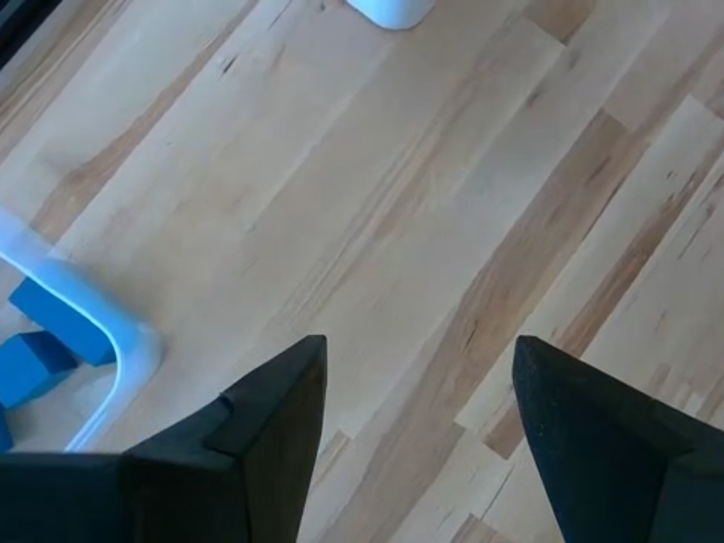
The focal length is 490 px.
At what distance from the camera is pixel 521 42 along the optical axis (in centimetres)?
32.9

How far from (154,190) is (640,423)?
31.1 cm

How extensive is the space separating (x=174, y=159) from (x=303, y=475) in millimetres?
276

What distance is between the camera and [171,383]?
309 mm

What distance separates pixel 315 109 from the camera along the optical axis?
0.32 metres

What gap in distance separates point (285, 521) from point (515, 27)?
34.6cm

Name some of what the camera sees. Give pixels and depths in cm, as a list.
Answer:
- blue bin [80,302]: 24.9 cm

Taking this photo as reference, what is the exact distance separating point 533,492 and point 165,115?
34.1 cm

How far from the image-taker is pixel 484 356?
0.32 meters

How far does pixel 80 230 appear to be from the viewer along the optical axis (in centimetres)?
31.2

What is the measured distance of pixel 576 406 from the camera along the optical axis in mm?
78

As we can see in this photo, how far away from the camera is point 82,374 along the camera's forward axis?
305 mm

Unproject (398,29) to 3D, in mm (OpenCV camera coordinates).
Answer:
(25, -161, 323)

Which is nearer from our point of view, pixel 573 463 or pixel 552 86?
pixel 573 463

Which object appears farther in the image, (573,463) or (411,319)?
(411,319)

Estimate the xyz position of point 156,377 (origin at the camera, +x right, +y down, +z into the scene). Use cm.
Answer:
(-12.8, 6.6, 30.9)

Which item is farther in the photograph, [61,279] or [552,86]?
[552,86]

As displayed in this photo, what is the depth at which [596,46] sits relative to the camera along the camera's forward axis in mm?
331
